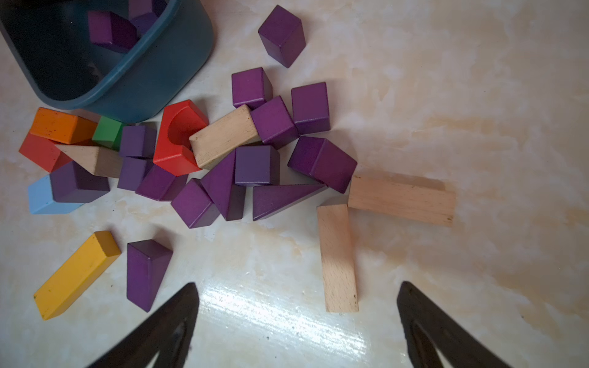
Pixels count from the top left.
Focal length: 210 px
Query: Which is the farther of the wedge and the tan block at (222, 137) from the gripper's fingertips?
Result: wedge
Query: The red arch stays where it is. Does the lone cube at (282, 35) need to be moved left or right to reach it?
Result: left
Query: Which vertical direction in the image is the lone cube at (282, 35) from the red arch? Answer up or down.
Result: up
